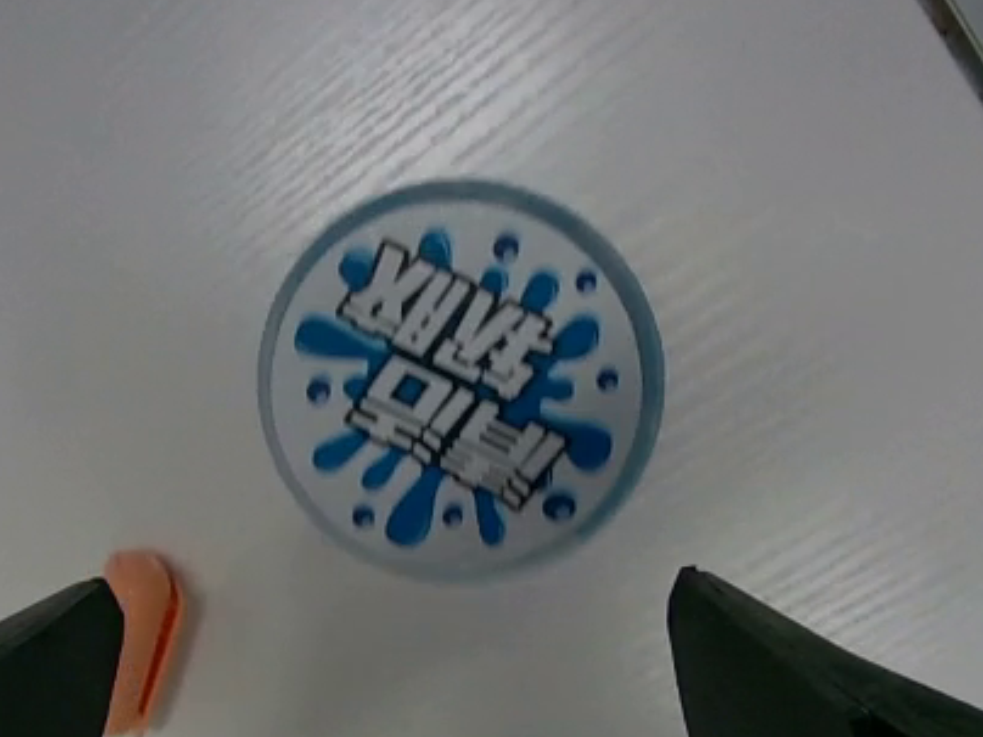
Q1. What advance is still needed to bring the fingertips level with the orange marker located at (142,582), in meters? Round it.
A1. I'd say 0.04 meters.

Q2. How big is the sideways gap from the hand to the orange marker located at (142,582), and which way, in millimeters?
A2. Just about 59 millimeters left.

